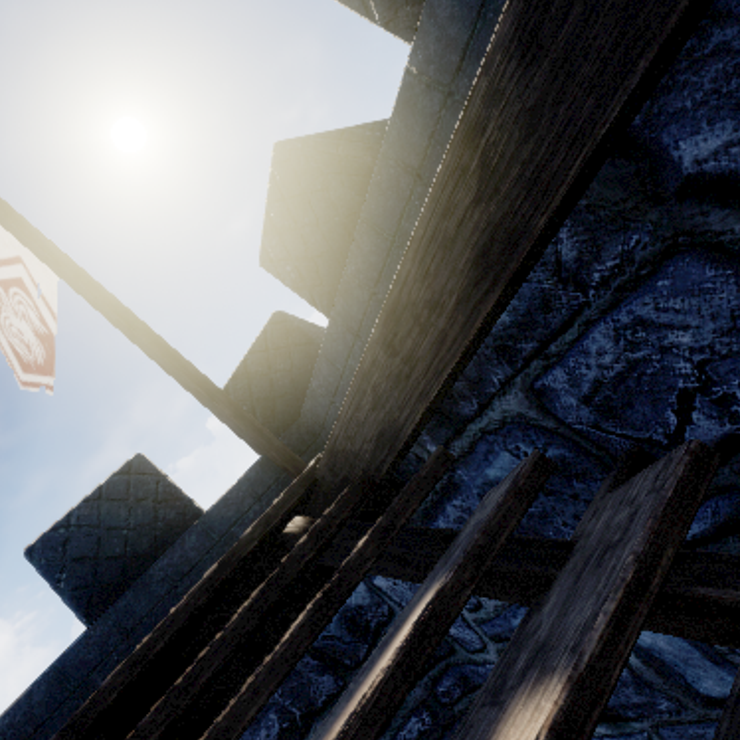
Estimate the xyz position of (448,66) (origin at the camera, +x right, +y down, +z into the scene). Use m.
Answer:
(0.36, -1.45, 3.03)

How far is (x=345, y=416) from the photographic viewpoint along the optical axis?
196 cm

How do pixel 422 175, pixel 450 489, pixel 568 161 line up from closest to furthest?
1. pixel 568 161
2. pixel 450 489
3. pixel 422 175

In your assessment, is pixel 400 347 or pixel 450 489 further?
pixel 450 489

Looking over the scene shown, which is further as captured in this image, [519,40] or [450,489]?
[450,489]

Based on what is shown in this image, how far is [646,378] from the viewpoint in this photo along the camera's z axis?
1.63 metres

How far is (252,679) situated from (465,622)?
1.94 m

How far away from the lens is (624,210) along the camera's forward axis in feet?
4.55

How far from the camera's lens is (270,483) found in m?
5.92

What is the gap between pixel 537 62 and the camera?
95cm

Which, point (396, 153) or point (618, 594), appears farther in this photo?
point (396, 153)

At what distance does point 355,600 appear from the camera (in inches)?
151

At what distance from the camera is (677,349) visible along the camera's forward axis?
5.00ft

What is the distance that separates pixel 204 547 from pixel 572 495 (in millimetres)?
4143

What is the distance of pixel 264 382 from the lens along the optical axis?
265 inches

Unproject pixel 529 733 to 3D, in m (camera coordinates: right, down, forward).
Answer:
(0.23, 0.54, 0.99)

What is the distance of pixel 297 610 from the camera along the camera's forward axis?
2323mm

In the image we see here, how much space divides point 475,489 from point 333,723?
1.20m

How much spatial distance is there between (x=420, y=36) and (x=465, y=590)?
2617 mm

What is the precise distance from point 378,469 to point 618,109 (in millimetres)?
1345

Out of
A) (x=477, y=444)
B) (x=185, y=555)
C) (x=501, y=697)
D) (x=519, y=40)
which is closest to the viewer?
(x=519, y=40)

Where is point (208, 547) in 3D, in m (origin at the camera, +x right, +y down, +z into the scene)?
(-1.44, 1.55, 5.48)

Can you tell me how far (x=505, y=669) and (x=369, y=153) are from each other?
3990 mm
